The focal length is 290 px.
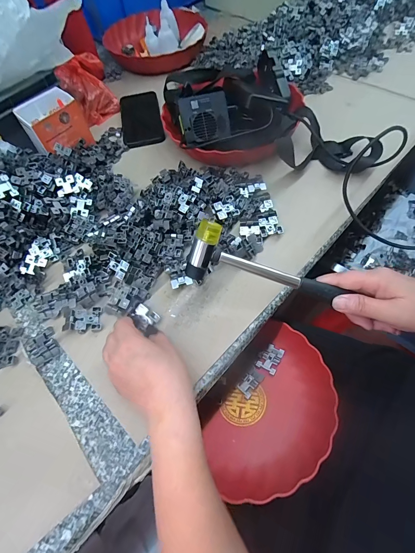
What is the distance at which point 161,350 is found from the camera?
0.288m

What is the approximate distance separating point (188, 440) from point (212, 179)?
373 millimetres

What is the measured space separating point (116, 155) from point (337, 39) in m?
0.554

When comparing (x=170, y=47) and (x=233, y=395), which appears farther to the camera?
(x=170, y=47)

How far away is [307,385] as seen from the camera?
0.430 meters

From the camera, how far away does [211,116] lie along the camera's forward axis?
1.505ft

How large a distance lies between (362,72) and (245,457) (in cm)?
77.5

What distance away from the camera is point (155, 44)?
2.172ft

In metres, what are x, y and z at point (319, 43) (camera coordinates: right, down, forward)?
(0.244, -0.510, 0.632)

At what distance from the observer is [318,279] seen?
31.7 cm

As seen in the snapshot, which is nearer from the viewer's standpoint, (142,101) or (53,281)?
(53,281)

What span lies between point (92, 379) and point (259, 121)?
45.5cm

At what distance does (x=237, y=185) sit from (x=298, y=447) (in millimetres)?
385

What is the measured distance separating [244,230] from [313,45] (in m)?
0.517

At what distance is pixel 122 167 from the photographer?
1.768 ft

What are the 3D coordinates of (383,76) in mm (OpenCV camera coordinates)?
(370, -421, 606)

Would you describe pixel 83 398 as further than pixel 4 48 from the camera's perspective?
No

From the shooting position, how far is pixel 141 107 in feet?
2.092

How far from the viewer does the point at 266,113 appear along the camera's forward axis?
1.500 feet

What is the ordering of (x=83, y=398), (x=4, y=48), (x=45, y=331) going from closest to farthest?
(x=83, y=398) → (x=45, y=331) → (x=4, y=48)

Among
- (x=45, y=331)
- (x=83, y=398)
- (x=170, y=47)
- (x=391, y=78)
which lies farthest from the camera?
(x=170, y=47)

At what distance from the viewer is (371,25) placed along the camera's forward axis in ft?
2.175

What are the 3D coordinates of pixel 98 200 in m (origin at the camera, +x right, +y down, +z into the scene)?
(-0.174, -0.121, 0.461)
